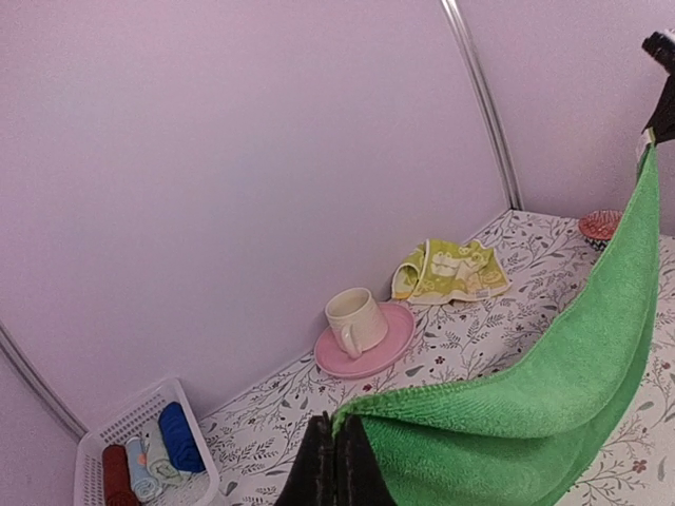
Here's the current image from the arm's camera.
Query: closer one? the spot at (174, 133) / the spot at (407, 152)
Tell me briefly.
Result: The spot at (174, 133), it seems.
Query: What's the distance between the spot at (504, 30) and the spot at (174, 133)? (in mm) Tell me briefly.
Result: Estimated: 736 millimeters.
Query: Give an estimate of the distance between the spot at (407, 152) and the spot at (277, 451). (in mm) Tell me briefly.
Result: They're about 639 millimeters apart.
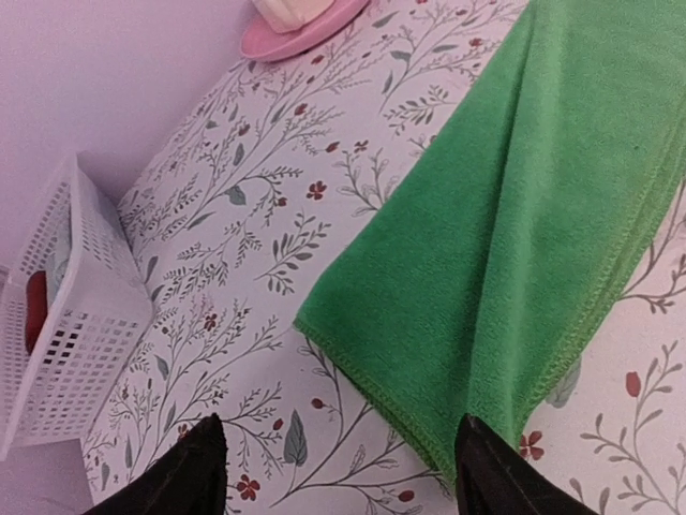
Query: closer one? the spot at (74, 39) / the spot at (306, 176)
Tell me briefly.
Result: The spot at (306, 176), it seems.
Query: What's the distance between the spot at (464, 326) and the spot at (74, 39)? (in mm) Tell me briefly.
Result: Estimated: 538 millimeters.
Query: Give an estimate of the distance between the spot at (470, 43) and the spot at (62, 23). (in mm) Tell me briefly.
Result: They're about 480 millimeters apart.
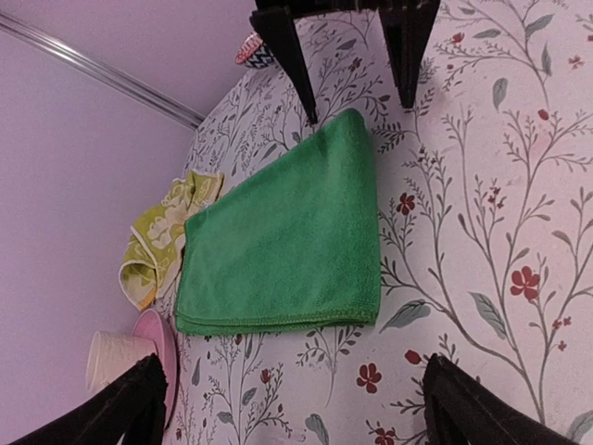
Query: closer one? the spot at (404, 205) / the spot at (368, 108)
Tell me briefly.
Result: The spot at (404, 205), it seems.
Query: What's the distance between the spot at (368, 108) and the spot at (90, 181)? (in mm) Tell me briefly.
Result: Estimated: 517 millimeters.
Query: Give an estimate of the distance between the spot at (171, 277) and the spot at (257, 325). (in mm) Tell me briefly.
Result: They're about 263 millimeters apart.
